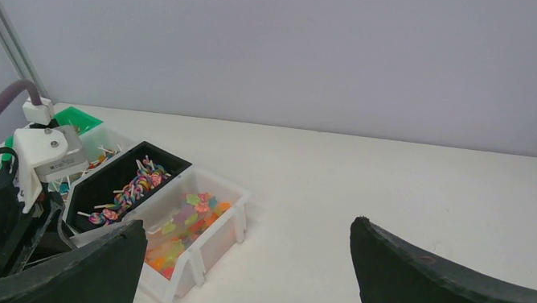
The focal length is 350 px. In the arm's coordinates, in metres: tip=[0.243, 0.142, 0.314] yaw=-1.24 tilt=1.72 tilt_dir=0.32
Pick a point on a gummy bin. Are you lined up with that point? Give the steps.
Gummy bin: at (195, 181)
Where the gripper would land if lowered straight down: below the picture
Gap right in the picture ≈ -0.105 m
Gap up in the picture ≈ 0.312 m
Picture right, in the arm's axes = (cos(yaw), sin(yaw)) = (cos(-1.24), sin(-1.24)) = (0.325, -0.946)
Picture up, in the arm's axes = (-sin(yaw), cos(yaw)) = (0.946, 0.325)
Move = gap right × picture right + gap up × picture up = -0.105 × (0.325, -0.946) + 0.312 × (0.946, 0.325) = (0.261, 0.201) m
Goal = tip + move = (0.243, 0.142) + (0.261, 0.201) = (0.504, 0.343) m
Distance to move = √(0.261² + 0.201²) = 0.329 m
Lined up (within 0.02 m)? 0.329 ≥ 0.02, so no
